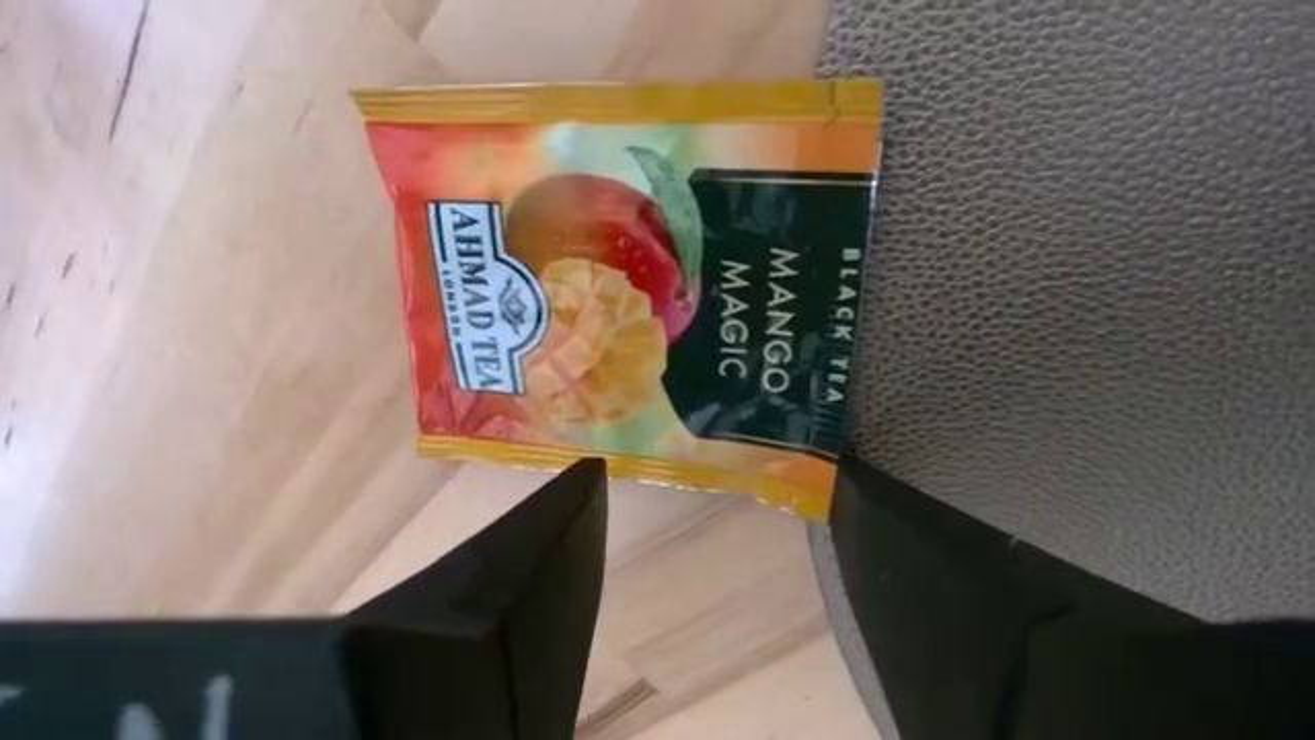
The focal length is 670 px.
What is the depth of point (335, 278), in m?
0.115
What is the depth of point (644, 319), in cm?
10.1
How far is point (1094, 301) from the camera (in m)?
0.087
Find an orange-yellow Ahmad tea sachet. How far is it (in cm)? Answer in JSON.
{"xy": [637, 216], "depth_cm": 9.5}
